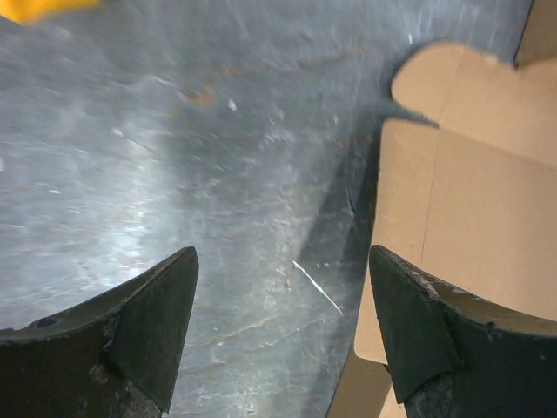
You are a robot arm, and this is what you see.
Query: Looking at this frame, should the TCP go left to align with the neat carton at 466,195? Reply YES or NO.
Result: NO
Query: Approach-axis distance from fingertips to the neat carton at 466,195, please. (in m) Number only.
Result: 0.107
